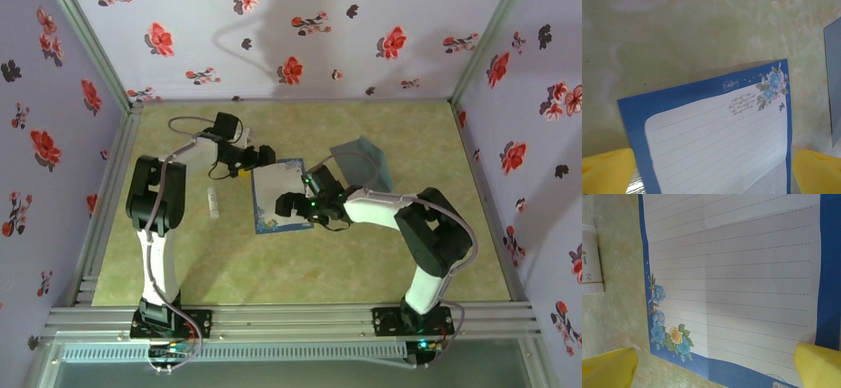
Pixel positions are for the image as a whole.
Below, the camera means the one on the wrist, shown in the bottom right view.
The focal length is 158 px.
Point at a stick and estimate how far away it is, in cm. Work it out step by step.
Location: (591, 262)
Edge pixels: (593, 226), (593, 293)
Size in the image = 293 - 226 = 67 px
Actual size: about 9.7 cm
Depth = focal length * actual size / size in the image = 158 * 9.7 / 67 = 22.9 cm
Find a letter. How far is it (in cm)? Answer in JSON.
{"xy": [735, 275], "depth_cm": 11.2}
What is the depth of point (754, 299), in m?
0.106
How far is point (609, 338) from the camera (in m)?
0.244
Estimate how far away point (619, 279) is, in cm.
20.8
